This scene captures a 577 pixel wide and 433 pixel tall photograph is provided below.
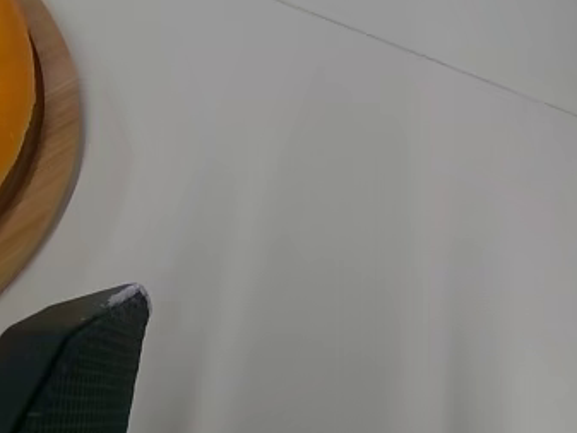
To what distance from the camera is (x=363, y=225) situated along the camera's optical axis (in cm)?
23.5

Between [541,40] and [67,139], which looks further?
[541,40]

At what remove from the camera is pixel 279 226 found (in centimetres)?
22.4

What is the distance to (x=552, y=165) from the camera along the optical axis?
0.282 metres

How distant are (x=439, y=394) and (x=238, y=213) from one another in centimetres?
8.6

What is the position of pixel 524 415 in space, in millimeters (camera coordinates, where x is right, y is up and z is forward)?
(76, -64, 212)

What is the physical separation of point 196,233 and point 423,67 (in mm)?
139

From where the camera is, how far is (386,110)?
0.271 metres

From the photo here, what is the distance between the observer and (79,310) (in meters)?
0.086

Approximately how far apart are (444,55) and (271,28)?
0.081 m

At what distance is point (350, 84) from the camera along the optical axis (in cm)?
27.4

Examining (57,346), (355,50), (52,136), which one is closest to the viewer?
(57,346)

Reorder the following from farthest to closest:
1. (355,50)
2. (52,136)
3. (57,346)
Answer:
(355,50), (52,136), (57,346)

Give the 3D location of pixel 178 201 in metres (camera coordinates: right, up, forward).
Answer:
(-0.035, 0.005, 0.217)

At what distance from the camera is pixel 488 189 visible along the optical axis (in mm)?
264

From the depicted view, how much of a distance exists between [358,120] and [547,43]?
0.130 meters

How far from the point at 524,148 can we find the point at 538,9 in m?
0.104

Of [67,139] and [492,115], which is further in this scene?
[492,115]

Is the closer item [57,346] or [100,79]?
[57,346]

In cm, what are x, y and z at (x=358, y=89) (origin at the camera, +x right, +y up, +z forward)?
(2.8, 5.1, 27.3)

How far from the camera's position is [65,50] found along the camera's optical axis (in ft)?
0.753

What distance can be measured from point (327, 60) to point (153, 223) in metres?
0.110

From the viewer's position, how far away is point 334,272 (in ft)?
0.724
